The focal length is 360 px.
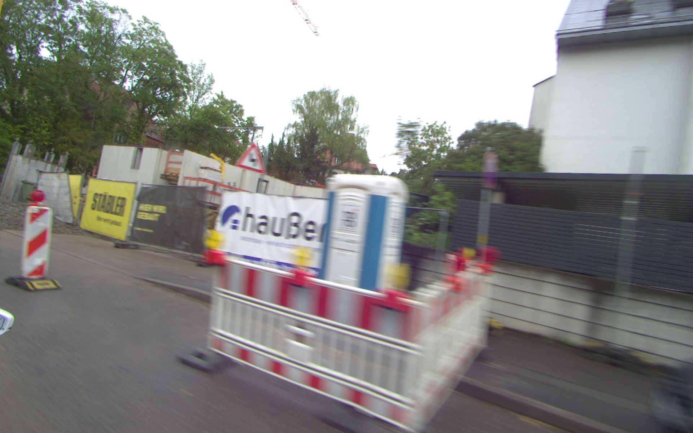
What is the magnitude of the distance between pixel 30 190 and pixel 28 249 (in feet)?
40.0

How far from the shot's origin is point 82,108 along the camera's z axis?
28280 millimetres

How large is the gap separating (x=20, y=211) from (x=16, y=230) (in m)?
1.06

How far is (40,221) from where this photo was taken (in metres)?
11.3

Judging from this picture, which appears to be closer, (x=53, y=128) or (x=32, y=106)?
(x=32, y=106)

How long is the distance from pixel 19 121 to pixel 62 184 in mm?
22172

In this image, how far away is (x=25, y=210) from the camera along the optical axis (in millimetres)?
11830

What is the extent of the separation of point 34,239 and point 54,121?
2461 cm

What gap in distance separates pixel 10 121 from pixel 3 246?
2713cm

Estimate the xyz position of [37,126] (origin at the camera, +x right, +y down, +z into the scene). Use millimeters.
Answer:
(-22535, -6970, 25872)

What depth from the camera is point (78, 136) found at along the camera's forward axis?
2702 cm

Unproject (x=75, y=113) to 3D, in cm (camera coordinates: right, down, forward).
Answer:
(-2408, -963, 3151)

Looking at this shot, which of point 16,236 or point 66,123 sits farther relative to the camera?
point 66,123

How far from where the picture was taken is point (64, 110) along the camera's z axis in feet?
88.5

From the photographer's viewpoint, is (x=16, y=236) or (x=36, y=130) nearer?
(x=16, y=236)

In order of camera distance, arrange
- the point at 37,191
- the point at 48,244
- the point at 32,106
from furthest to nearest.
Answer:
the point at 32,106 → the point at 37,191 → the point at 48,244

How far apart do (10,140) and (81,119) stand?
6841 mm

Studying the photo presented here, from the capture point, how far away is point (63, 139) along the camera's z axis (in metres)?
26.6

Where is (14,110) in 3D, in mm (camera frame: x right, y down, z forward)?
(-30876, -10339, 32951)

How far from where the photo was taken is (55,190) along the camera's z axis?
13.4 m

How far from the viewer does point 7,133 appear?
24117 mm

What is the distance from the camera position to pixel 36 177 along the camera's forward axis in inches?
724

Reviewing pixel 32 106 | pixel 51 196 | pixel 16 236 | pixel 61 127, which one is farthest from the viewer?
pixel 61 127
